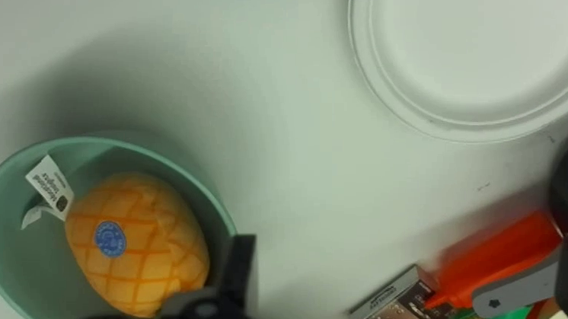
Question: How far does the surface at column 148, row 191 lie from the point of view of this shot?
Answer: approx. 36.3 cm

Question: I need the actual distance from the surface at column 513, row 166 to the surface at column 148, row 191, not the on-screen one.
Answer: approx. 25.9 cm

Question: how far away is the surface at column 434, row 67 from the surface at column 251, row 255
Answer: approx. 26.8 cm

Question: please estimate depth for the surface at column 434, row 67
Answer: approx. 37.2 cm

